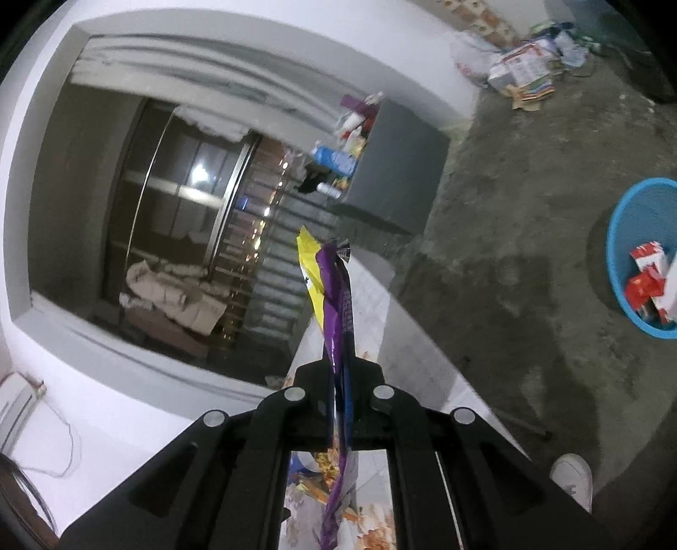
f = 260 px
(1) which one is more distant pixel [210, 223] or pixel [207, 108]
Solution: pixel [210, 223]
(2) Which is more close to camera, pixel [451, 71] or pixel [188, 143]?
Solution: pixel [451, 71]
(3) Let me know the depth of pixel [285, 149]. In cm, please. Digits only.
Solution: 167.1
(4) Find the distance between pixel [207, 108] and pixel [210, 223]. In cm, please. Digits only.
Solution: 149.6
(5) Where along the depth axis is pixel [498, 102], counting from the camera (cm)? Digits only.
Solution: 77.6
